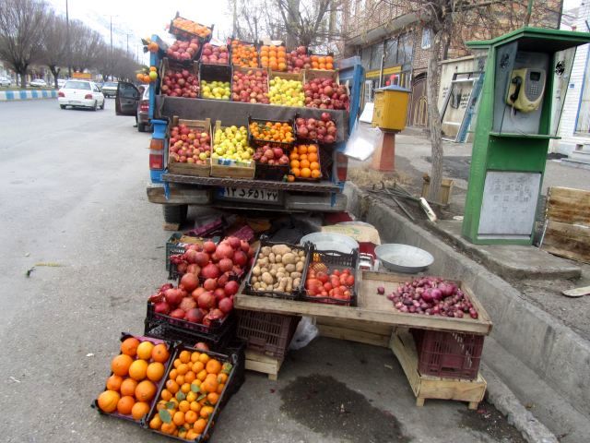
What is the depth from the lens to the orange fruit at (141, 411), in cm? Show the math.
Edge pixels: (139, 401), (139, 420)
Physical span across the view ≈ 11.7 cm
Span in the image = 420 − 401 = 19 px
Focal length ≈ 460 px
Depth = focal length × physical span / span in the image = 460 × 11.7 / 19 = 283.3 cm
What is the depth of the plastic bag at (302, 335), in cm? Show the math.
Edge pixels: (309, 316), (294, 350)
Physical span across the view ≈ 31.7 cm
Span in the image = √((309 − 294)² + (350 − 316)²) = 37 px
Depth = focal length × physical span / span in the image = 460 × 31.7 / 37 = 394.1 cm
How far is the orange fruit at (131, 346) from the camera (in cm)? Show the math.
Edge pixels: (132, 336), (126, 355)
Physical span across the view ≈ 13.1 cm
Span in the image = √((132 − 126)² + (355 − 336)²) = 20 px
Depth = focal length × physical span / span in the image = 460 × 13.1 / 20 = 301.3 cm
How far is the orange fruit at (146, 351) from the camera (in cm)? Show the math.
Edge pixels: (146, 341), (146, 360)
Physical span across the view ≈ 13.0 cm
Span in the image = 360 − 341 = 19 px
Depth = focal length × physical span / span in the image = 460 × 13.0 / 19 = 314.7 cm
